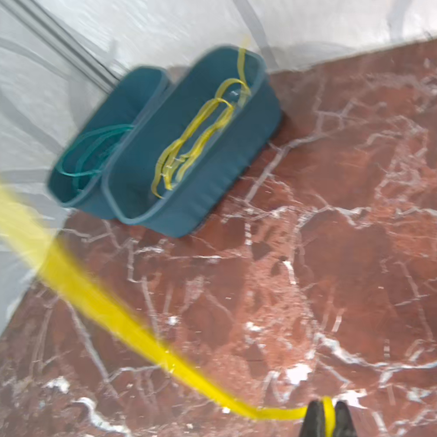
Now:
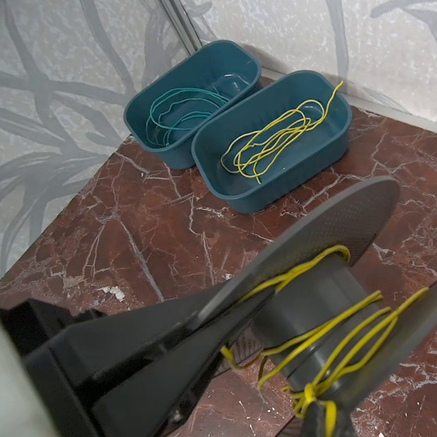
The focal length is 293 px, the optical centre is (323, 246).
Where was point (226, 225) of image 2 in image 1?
[167, 259]
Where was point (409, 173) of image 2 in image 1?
[363, 106]
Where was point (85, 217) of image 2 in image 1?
[34, 307]
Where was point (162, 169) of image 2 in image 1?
[101, 225]
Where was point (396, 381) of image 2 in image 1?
[419, 398]
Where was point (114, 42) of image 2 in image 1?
[34, 119]
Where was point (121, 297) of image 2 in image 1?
[66, 388]
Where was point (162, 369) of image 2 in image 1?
moved
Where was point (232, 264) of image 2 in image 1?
[177, 303]
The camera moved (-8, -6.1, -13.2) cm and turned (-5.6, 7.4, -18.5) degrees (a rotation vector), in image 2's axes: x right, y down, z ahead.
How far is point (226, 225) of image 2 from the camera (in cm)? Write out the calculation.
Match in image 1: (167, 259)
Lens distortion: small
Corrected for the turn = (167, 259) rotated by (5.6, -7.4, 18.5) degrees = (123, 169)
Parallax in x = 123 - 226 = -103 px
Pixels from centre = 123 - 323 = -200 px
Depth = (focal length · move right - pixels from centre · move ahead) / parallax = (293 · (-8) - (-200) · (-13.2)) / (-103) = (-2344 - 2640) / (-103) = -4984 / (-103) = 48.4 cm
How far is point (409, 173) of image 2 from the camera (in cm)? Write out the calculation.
Match in image 1: (363, 106)
Lens distortion: small, but non-square pixels can throw off triangulation
Depth by eye ≈ 46.7 cm
